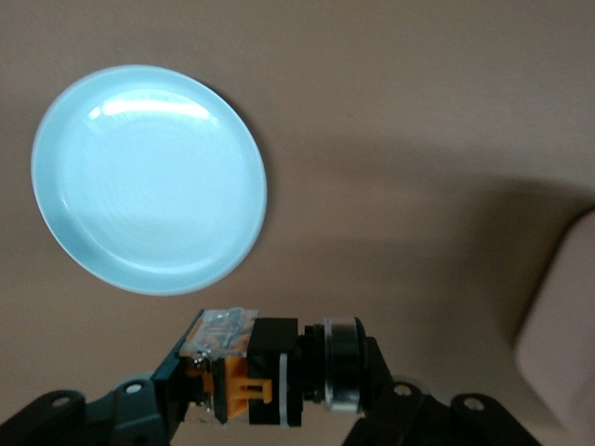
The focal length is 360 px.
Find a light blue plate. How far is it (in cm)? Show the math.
Location: (147, 171)
Edges: (33, 180), (265, 180)
Size in pixels = 265 - 33 = 232 px
True size ≈ 18.2 cm
Depth = focal length × true size / size in pixels = 360 × 18.2 / 232 = 28.2 cm
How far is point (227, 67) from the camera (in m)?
0.283
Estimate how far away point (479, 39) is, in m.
0.287
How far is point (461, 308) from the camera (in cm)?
35.5
